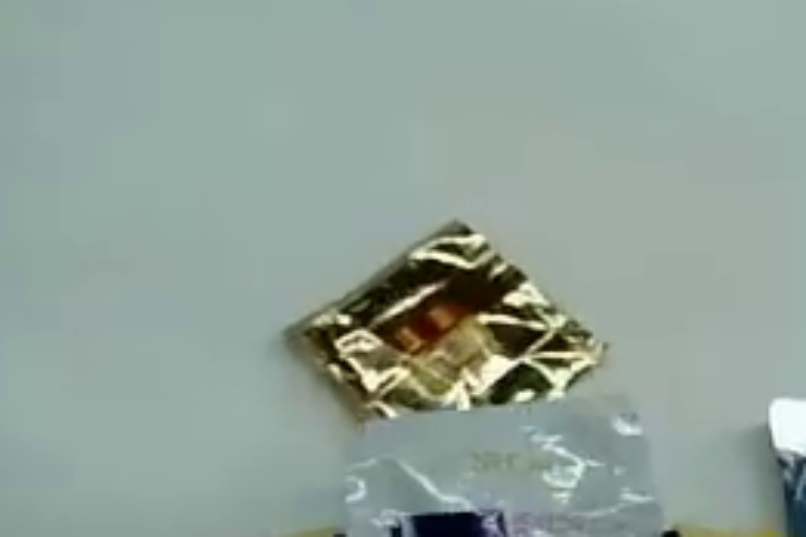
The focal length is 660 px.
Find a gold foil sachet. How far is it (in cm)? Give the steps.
Pixel: (452, 331)
Endpoints: (355, 410), (537, 287)
Apparent span = sqrt((537 - 355)^2 + (410 - 287)^2) = 220 px
Actual span ≈ 6.2 cm
Depth = focal length * actual span / apparent span = 660 * 6.2 / 220 = 18.6 cm
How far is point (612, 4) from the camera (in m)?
0.294
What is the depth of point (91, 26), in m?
0.286
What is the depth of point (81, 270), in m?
0.188
